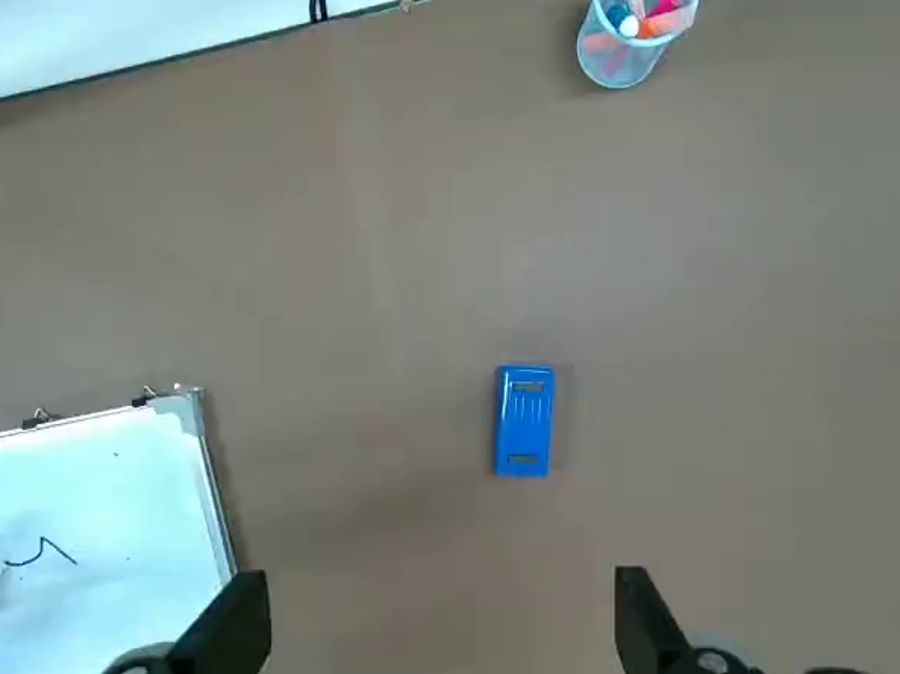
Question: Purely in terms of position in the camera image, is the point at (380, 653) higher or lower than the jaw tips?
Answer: Lower

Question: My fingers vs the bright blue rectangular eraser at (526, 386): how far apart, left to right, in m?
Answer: 0.052 right

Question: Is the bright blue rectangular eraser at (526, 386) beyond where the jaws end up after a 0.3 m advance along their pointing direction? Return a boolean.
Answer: True

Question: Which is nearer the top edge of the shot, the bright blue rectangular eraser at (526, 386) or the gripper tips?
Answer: The bright blue rectangular eraser at (526, 386)

